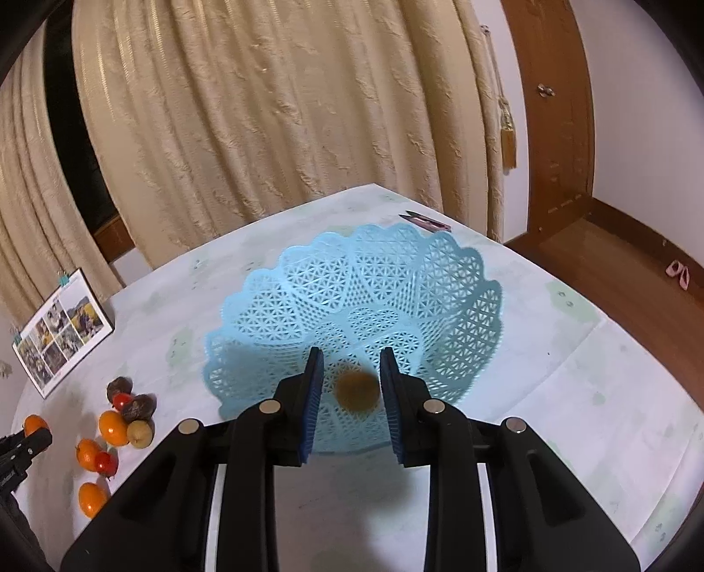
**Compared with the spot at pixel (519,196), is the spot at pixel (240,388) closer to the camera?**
yes

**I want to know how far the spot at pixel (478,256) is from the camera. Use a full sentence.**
The range from the camera to the spot at pixel (478,256) is 7.1 inches.

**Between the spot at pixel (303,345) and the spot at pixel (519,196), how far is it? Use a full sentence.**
The segment joining the spot at pixel (519,196) and the spot at pixel (303,345) has a length of 53.8 inches.

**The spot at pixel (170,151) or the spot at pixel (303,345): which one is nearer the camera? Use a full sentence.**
Weighing the spot at pixel (170,151) against the spot at pixel (303,345) for camera distance, the nearer is the spot at pixel (303,345).

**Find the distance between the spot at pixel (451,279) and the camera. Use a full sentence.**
Measured from the camera, the spot at pixel (451,279) is 8.2 inches away.

